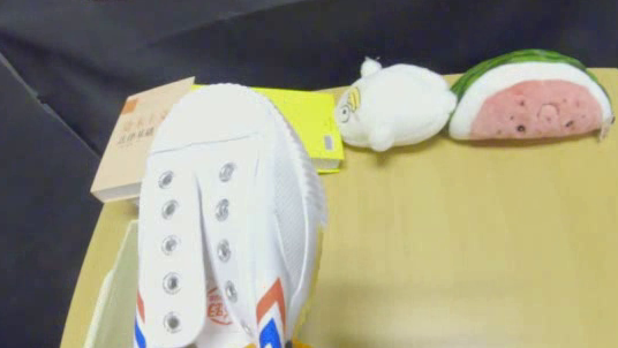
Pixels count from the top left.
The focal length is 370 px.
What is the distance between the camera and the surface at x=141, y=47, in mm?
I'd estimate 743 mm.
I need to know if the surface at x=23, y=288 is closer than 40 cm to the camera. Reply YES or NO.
NO
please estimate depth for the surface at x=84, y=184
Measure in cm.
Somewhere near 96.6 cm.
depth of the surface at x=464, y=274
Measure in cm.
I'd estimate 45.2 cm.
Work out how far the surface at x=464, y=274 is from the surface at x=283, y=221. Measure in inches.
16.0 in
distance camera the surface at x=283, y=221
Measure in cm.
The surface at x=283, y=221 sits about 13.8 cm away.
